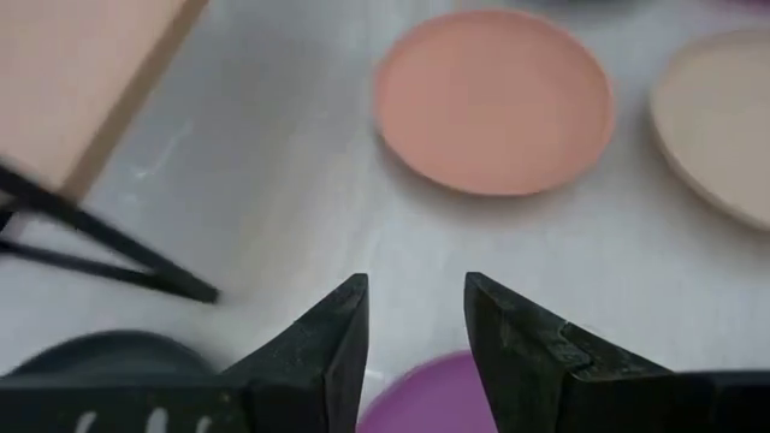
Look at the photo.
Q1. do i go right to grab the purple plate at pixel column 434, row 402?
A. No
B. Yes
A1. B.

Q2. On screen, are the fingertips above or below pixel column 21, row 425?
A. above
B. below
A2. A.

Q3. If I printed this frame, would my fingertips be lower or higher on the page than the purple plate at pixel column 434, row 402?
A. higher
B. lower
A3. A.

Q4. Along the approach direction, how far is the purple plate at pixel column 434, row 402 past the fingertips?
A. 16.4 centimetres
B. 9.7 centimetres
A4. B.

